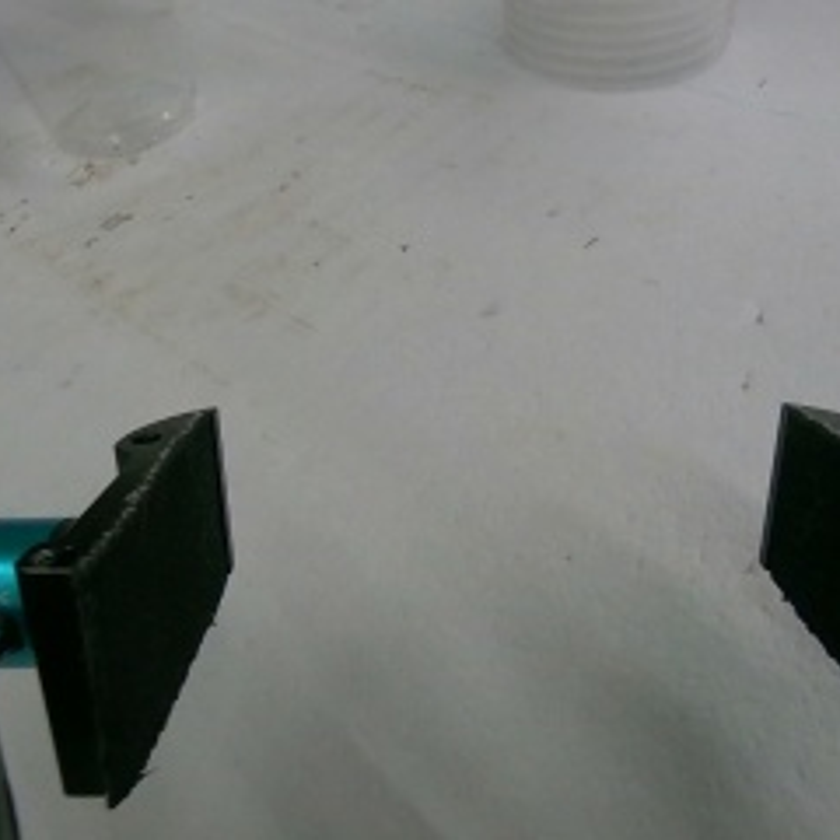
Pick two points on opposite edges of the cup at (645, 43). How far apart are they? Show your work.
Actual size ≈ 6.4 cm
Edges: (505, 43), (722, 43)
Size in pixels = 722 - 505 = 217 px
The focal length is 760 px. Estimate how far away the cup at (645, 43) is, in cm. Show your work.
Depth = focal length × actual size / size in pixels = 760 × 6.4 / 217 = 22.4 cm
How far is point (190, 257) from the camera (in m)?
0.19
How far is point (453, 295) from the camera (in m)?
0.17
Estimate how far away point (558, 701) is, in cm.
11.2
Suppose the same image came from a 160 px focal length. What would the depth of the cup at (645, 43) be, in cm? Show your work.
Depth = focal length × actual size / size in pixels = 160 × 6.4 / 217 = 4.7 cm
